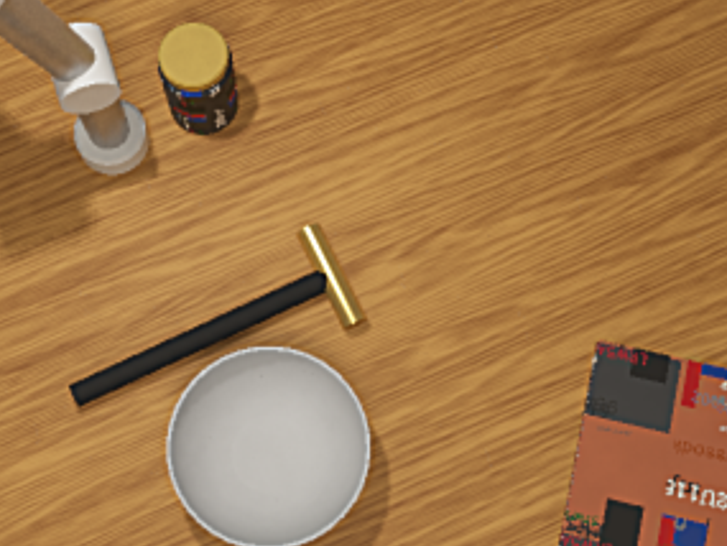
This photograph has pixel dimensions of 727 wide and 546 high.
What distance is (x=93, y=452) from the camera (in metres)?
1.197

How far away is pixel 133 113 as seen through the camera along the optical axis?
125.8cm

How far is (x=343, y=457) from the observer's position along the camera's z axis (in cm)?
118.3

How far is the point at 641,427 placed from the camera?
1211 mm

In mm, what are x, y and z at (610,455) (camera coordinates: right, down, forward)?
(239, 177, 1203)

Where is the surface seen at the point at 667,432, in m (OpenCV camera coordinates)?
(0.294, 0.156, 1.211)

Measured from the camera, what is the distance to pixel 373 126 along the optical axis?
1300 mm

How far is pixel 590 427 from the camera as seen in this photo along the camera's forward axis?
3.967 ft

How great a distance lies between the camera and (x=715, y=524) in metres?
1.188

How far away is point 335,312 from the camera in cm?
122.8

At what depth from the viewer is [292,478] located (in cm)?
119.4
